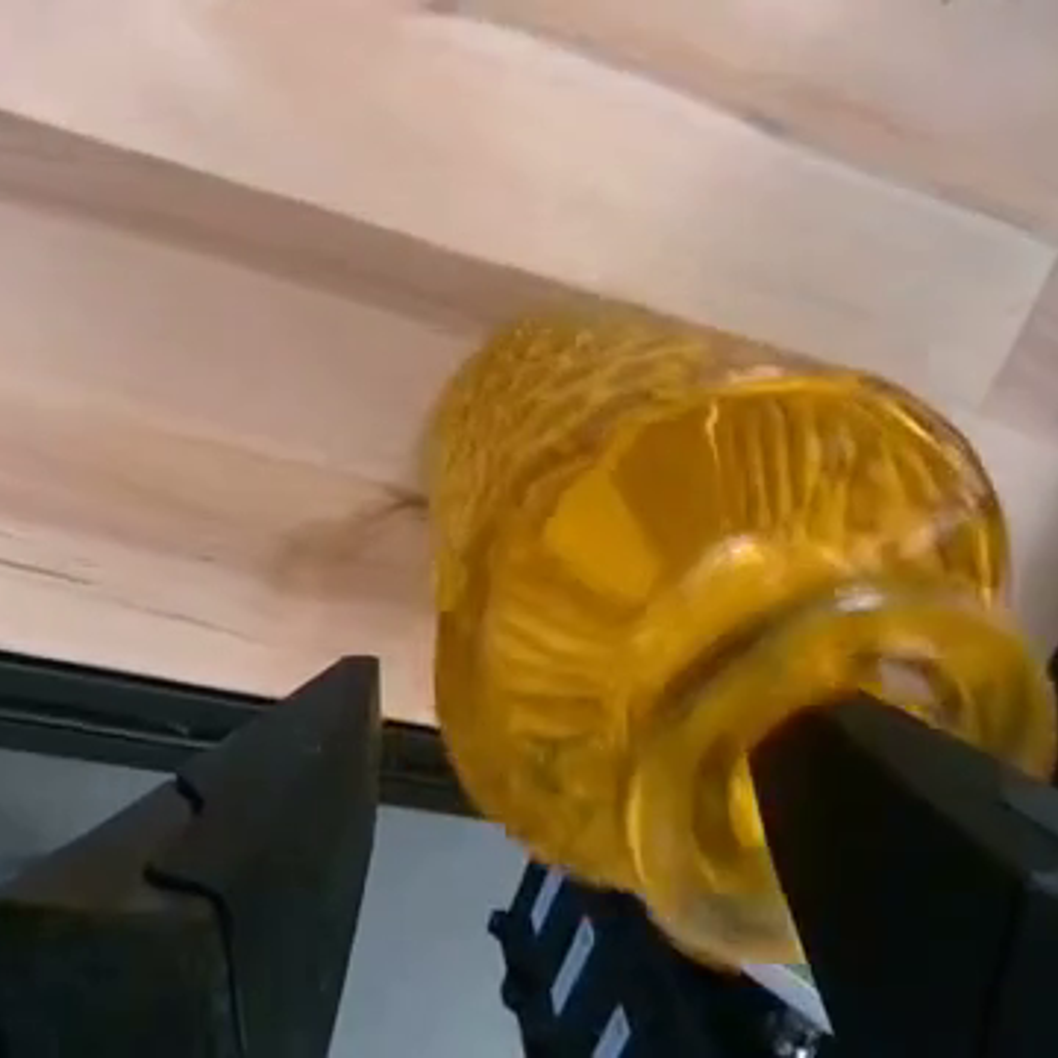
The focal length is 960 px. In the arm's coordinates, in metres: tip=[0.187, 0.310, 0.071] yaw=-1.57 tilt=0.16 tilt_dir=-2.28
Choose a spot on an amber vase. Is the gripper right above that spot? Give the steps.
Amber vase: at (697, 636)
Where the gripper would land: (570, 691)
Offset right in the picture ≈ 0.008 m
Offset up in the picture ≈ 0.016 m
Picture right, in the arm's axes = (cos(yaw), sin(yaw)) = (cos(-1.57), sin(-1.57)) = (0.001, -1.000)
Picture up, in the arm's axes = (-sin(yaw), cos(yaw)) = (1.000, 0.001)
Move = offset right × picture right + offset up × picture up = 0.008 × (0.001, -1.000) + 0.016 × (1.000, 0.001) = (0.016, -0.008) m
New position = tip + move = (0.187, 0.310) + (0.016, -0.008) = (0.203, 0.302) m
Length of the move = √(0.016² + (-0.008)²) = 0.018 m
Lined up (within 0.02 m)? 0.018 < 0.02, so yes
